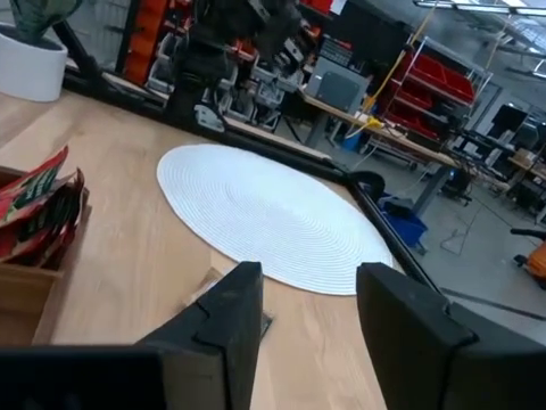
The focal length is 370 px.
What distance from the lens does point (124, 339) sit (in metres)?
0.260

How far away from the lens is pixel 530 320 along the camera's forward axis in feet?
8.664

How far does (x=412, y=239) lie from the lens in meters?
2.905

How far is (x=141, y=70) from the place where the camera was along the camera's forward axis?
7.755 feet

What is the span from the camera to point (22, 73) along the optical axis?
1.630ft

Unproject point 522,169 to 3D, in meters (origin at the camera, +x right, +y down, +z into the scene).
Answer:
(3.053, -0.438, 4.467)

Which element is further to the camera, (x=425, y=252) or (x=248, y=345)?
(x=425, y=252)

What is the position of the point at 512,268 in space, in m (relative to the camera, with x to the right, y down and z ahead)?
(2.260, 0.596, 3.445)

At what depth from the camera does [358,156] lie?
159.01 inches

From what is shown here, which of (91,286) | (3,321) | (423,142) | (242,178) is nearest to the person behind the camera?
(3,321)

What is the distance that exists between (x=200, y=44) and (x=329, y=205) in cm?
34.4

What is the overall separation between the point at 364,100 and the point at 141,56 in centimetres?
145.8

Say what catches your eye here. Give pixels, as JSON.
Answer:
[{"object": "loose sachet", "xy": [206, 285]}]

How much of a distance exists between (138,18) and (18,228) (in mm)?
2456

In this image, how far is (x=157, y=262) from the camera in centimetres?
34.5

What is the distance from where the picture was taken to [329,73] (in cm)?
226.2

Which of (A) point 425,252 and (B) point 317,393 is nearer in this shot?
(B) point 317,393

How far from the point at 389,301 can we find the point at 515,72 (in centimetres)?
574.0
